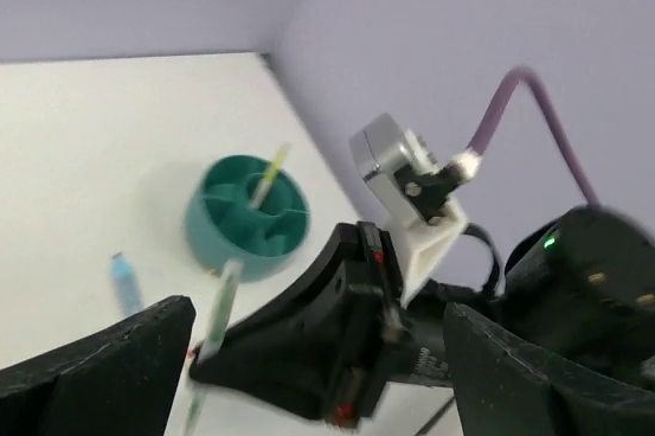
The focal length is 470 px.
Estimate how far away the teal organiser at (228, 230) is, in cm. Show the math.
Real span ≈ 14.9 cm
Edges: (194, 192), (298, 247)
Span in pixels = √((298 - 194)² + (247 - 192)²) = 118 px
Depth = focal length · real span / span in pixels = 470 · 14.9 / 118 = 59.3 cm
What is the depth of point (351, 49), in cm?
76.5
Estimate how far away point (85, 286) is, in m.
0.524
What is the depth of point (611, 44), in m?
0.533
